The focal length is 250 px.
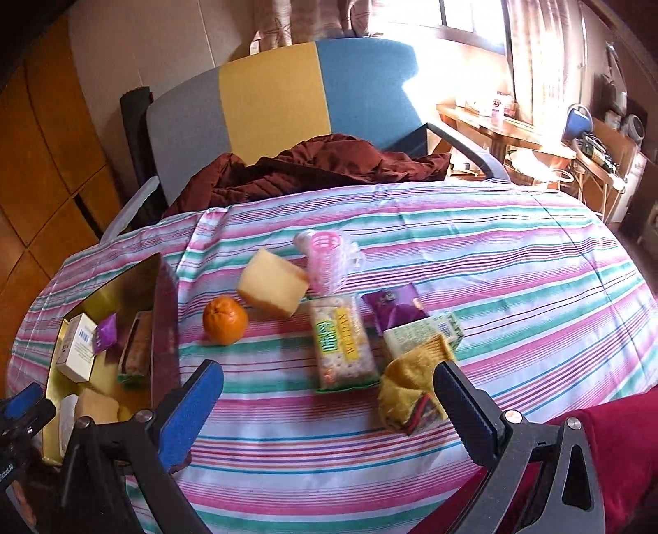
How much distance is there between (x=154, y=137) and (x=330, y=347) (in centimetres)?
112.8

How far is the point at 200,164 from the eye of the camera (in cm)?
84.0

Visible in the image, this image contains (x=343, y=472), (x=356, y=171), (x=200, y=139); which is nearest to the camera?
(x=343, y=472)

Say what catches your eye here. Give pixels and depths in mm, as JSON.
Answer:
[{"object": "yellow cloth", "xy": [411, 390], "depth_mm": 159}, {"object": "orange", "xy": [225, 321], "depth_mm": 227}]

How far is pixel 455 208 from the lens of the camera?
367 millimetres

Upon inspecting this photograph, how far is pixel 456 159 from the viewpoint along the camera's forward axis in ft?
3.83

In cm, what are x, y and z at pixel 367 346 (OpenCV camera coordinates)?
(3.5, 5.2, 22.2)

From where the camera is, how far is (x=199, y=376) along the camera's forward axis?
0.303ft

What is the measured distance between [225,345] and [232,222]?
0.795ft

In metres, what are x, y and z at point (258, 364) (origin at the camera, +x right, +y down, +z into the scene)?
(-0.069, 0.077, 0.236)

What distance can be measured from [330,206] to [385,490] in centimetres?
38.9

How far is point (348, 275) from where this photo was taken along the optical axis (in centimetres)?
30.1

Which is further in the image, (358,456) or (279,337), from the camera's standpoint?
(279,337)

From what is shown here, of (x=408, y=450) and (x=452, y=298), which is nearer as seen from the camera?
(x=408, y=450)

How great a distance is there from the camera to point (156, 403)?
0.535 ft

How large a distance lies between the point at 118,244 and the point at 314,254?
0.57m

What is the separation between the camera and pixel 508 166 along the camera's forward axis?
740 mm

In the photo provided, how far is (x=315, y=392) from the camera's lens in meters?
0.21
